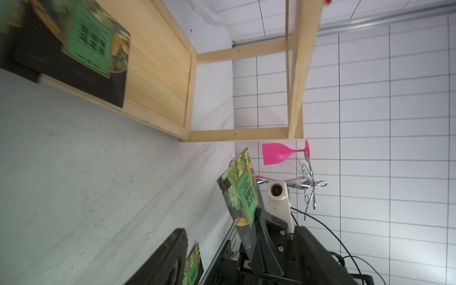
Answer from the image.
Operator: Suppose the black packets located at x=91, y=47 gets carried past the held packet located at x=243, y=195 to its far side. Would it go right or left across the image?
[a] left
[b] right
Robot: [b] right
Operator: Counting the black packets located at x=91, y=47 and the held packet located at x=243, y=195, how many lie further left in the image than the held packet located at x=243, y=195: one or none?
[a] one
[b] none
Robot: [a] one
